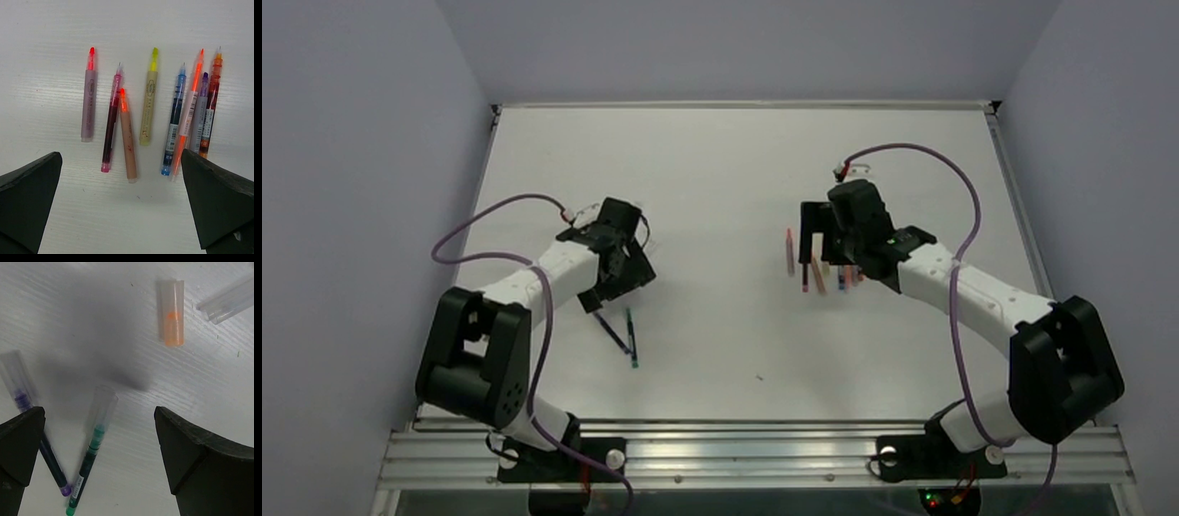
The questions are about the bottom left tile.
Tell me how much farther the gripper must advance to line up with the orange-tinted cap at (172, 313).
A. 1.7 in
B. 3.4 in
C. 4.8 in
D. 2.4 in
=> A.
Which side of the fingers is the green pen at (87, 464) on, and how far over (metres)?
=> 0.012 m to the left.
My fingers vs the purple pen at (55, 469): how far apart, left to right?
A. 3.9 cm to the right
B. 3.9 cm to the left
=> B.
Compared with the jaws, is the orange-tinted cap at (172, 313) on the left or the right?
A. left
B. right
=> B.
